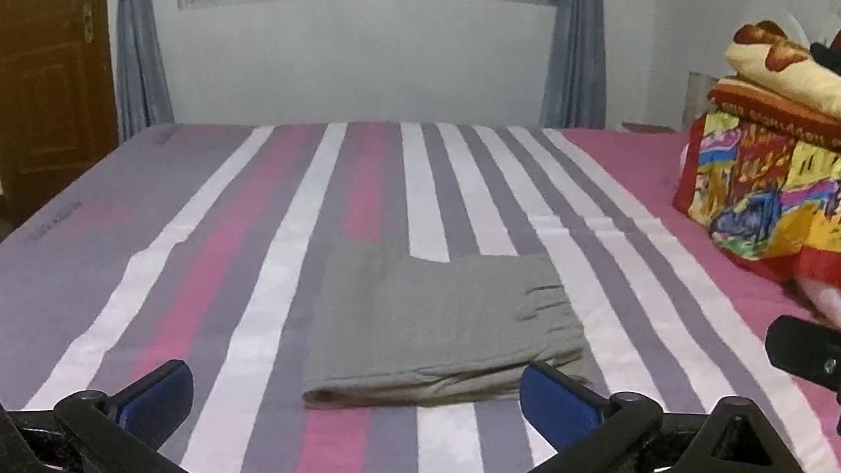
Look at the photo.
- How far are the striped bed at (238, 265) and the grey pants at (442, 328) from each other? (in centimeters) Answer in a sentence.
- The Euclidean distance from the striped bed at (238, 265) to the grey pants at (442, 328) measures 32.4 centimeters.
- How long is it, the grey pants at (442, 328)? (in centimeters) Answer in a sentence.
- Along its longest axis, the grey pants at (442, 328) measures 28.4 centimeters.
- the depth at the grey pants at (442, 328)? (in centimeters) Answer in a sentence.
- The camera sees the grey pants at (442, 328) at a depth of 50.3 centimeters.
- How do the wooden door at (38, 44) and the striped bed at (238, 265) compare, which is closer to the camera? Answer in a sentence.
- Between the wooden door at (38, 44) and the striped bed at (238, 265), the one more in the foreground is the striped bed.
